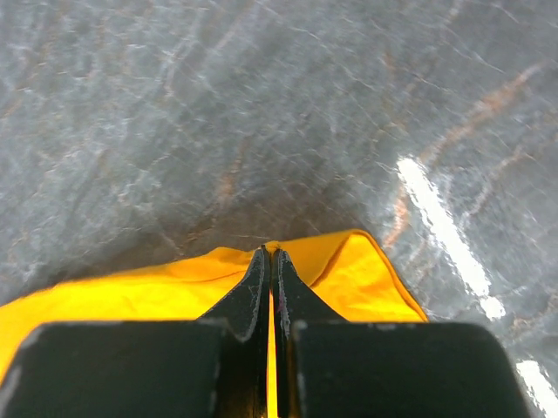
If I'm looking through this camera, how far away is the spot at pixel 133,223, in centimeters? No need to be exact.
Around 26 centimeters.
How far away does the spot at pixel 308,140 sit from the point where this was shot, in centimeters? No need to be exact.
Around 21 centimeters.
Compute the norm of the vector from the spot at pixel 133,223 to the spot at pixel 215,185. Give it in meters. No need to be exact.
Around 0.08 meters.
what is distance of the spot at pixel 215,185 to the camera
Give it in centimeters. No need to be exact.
Around 23 centimeters.
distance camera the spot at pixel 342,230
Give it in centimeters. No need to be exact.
Around 22 centimeters.
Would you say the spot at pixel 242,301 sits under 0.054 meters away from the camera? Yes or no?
No.
